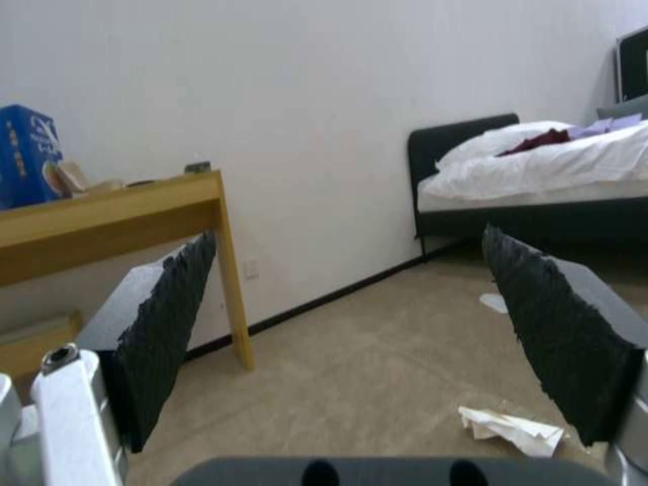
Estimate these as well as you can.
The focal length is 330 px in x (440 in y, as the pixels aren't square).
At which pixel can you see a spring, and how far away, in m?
I'd need a view that shows the spring, and this one doesn't.

